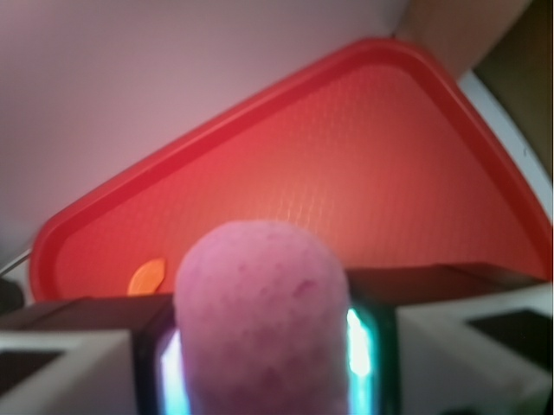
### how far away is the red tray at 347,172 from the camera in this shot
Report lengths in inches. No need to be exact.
10 inches.

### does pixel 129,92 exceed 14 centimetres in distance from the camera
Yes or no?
Yes.

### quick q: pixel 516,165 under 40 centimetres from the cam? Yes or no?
Yes.

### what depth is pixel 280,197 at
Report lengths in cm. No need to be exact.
24 centimetres.

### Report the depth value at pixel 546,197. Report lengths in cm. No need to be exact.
23 centimetres.

